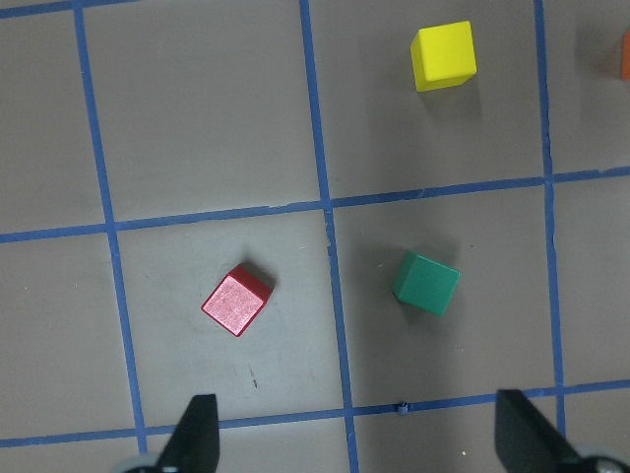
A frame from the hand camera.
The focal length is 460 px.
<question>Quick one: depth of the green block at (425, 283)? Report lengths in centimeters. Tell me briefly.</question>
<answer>The estimated depth of the green block at (425, 283) from the camera is 45.9 centimeters.</answer>
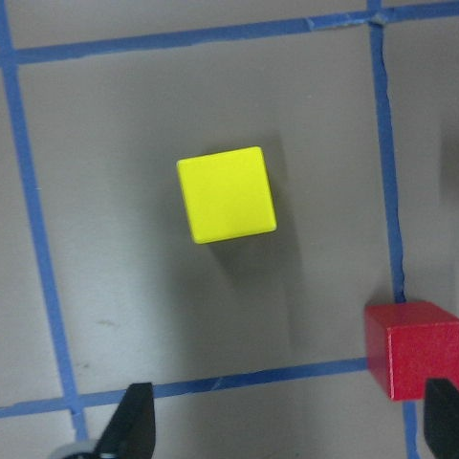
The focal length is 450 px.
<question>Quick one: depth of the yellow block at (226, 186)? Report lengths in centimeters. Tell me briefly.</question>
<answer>The estimated depth of the yellow block at (226, 186) from the camera is 28.2 centimeters.</answer>
